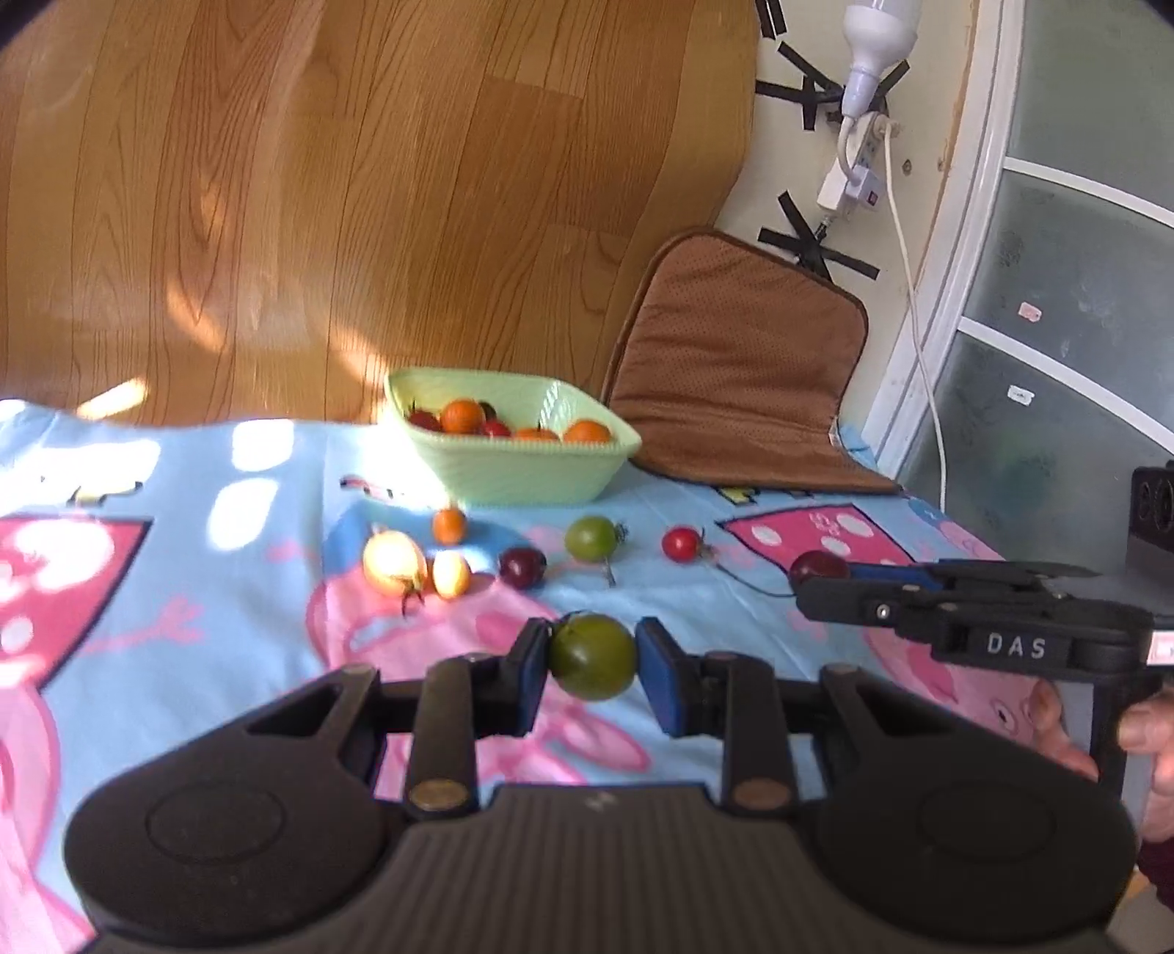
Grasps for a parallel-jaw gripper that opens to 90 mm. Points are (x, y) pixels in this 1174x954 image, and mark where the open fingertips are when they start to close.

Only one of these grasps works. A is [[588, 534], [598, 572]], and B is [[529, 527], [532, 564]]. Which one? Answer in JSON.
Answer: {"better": "A", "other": "misses"}

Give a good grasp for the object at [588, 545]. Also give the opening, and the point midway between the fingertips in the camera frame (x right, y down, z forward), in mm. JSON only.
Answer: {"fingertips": [[540, 552], [642, 547]], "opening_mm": 69, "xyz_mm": [-4, 28, 334]}

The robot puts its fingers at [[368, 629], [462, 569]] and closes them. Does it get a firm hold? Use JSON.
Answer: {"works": false, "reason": "slips"}

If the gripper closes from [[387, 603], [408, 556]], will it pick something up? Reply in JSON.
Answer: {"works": true}

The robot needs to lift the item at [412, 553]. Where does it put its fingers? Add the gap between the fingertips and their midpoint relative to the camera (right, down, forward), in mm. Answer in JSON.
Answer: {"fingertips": [[335, 601], [434, 550]], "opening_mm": 69, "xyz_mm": [-109, 36, 266]}

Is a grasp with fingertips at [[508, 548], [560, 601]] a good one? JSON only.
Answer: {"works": true}

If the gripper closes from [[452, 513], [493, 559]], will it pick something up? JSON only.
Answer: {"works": false, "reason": "misses"}

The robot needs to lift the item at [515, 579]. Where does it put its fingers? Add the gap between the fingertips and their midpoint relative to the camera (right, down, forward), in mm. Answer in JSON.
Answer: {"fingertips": [[481, 571], [556, 573]], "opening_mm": 43, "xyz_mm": [-44, 38, 300]}

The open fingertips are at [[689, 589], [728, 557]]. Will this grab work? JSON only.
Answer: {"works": false, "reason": "misses"}

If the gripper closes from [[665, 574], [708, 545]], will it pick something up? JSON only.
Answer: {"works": true}

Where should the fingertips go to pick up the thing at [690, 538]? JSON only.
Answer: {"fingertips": [[646, 526], [710, 583]]}

